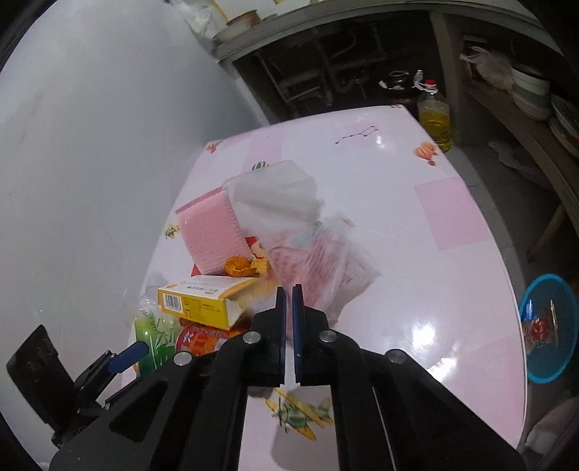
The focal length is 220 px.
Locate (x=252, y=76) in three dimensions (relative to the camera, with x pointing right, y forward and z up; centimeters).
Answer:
(-19.6, 100.2, 91.7)

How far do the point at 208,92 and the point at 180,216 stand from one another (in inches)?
29.22

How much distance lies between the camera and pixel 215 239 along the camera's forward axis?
0.27 metres

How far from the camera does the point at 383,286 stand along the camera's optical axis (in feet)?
0.65

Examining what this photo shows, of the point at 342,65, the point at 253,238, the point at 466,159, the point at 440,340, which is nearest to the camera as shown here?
the point at 440,340

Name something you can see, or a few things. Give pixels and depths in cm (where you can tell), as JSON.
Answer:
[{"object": "blue basket", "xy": [550, 333]}, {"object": "oil bottle", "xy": [434, 120], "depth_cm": 71.2}]

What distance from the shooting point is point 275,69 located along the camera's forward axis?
115.8 centimetres

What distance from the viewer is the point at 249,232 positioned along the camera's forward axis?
0.971ft

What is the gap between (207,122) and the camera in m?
0.71

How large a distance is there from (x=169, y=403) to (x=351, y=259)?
213mm

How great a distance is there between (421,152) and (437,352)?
26.3cm

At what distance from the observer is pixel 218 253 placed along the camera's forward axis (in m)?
0.27

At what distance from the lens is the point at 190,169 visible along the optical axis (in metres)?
0.62

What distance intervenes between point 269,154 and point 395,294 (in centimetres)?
35.8

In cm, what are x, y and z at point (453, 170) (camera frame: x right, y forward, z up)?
(21.9, 22.4, 9.1)

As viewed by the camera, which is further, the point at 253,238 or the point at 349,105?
the point at 349,105

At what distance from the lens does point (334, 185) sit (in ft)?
0.99
